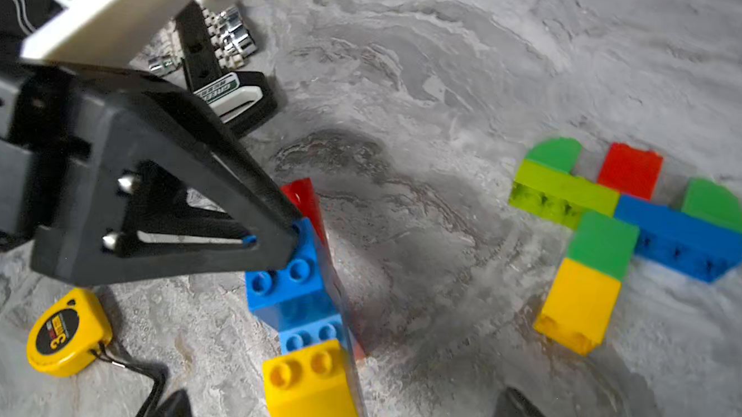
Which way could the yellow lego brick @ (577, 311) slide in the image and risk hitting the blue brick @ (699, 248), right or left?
right
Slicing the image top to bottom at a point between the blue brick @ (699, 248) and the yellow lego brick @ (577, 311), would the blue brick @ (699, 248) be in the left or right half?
right
